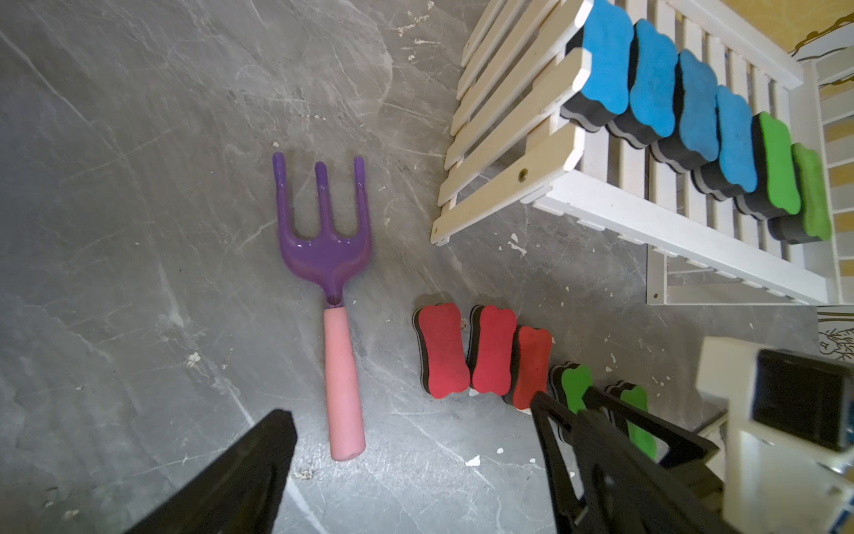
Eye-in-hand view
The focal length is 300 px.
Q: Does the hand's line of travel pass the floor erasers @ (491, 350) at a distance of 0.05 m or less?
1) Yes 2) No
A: 2)
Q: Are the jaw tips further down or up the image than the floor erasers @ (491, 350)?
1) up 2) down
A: 2)
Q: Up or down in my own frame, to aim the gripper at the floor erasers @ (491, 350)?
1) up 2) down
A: 2)
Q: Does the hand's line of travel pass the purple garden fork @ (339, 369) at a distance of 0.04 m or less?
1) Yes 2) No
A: 2)
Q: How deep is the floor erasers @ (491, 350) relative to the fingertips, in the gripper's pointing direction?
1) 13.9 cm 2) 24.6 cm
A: 1)
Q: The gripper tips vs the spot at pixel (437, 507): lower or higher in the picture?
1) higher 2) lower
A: 1)
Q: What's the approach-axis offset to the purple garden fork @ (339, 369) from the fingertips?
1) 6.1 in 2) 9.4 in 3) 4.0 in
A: 3)
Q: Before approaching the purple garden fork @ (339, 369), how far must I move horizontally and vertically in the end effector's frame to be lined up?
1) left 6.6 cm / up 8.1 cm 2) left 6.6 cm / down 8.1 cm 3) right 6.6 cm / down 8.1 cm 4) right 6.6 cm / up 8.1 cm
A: 2)
